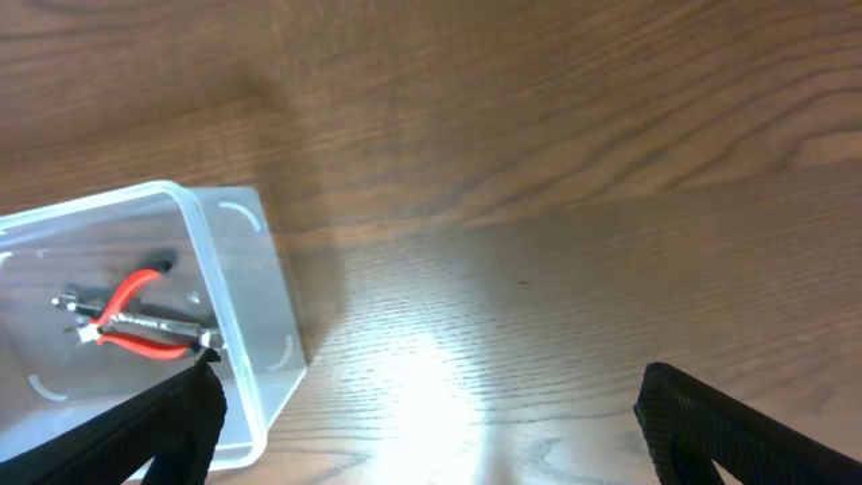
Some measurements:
- How much further along its pointing direction must the tool tip go to reach the level of the container at (78, 241)? No need to be exact.
- About 264 millimetres, forward only.
- Estimate the left/right move needed to align the gripper with the container at (78, 241). No need to be exact.
- Estimate: 301 millimetres left.
